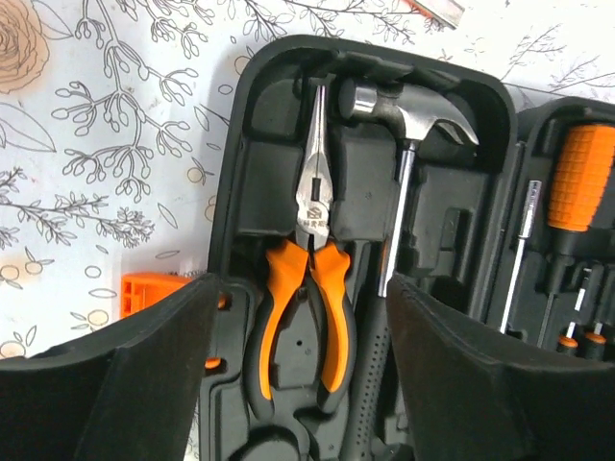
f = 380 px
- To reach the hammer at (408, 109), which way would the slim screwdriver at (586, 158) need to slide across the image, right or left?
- Left.
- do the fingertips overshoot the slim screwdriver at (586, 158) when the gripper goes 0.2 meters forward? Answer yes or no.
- Yes.
